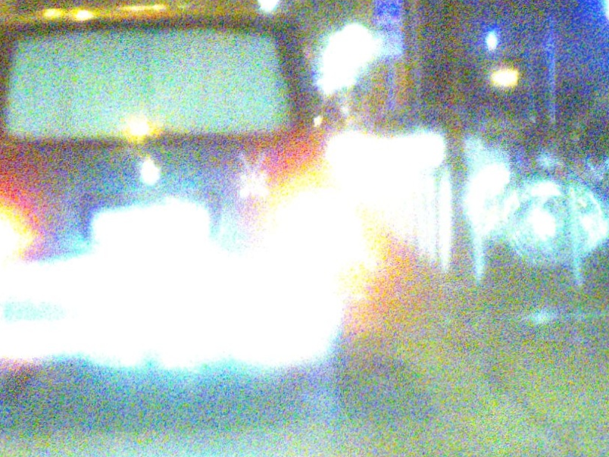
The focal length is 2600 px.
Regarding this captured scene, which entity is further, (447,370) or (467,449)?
(447,370)

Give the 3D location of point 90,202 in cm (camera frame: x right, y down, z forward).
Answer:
(-96, -11, 1161)

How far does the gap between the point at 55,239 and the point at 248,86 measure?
1111 mm

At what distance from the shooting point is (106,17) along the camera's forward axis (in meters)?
11.8

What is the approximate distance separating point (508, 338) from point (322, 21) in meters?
5.10

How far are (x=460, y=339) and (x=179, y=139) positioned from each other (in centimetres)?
482

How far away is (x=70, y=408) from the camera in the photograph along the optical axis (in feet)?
38.1

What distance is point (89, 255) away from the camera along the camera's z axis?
38.0 feet

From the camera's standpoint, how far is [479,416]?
39.6 ft

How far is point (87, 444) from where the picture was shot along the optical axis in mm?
11573

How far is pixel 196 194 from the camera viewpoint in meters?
11.7

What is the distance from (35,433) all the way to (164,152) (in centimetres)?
140

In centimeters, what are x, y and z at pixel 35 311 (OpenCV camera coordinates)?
(-119, 37, 1150)

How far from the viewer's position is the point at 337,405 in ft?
39.8

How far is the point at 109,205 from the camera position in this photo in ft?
38.2

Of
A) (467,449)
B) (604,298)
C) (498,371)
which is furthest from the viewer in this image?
(604,298)

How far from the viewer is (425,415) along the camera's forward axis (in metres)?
12.3

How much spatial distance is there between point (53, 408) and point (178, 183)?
115cm

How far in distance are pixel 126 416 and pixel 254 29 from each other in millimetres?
1844

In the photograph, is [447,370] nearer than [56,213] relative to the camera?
No

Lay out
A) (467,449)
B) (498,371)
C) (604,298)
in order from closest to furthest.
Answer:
(467,449) < (498,371) < (604,298)

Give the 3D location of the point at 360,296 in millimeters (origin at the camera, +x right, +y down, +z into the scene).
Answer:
(254, 307, 11780)
